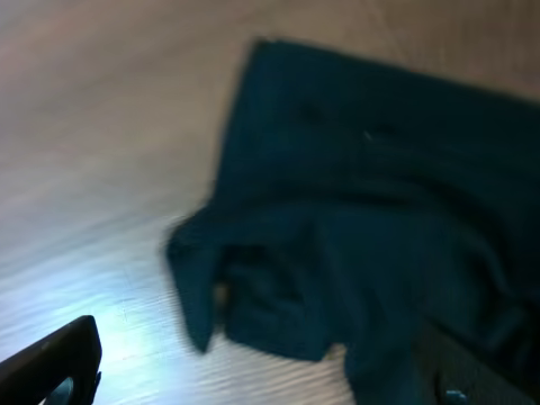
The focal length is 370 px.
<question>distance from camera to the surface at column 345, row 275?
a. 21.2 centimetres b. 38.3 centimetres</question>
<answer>a</answer>
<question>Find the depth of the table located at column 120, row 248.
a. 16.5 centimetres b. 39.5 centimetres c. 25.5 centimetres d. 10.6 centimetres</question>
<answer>c</answer>
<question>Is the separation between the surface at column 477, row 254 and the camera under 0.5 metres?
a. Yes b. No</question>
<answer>a</answer>
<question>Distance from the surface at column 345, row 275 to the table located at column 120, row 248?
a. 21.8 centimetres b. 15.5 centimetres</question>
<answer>b</answer>
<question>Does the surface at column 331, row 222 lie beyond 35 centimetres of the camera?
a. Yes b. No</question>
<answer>b</answer>
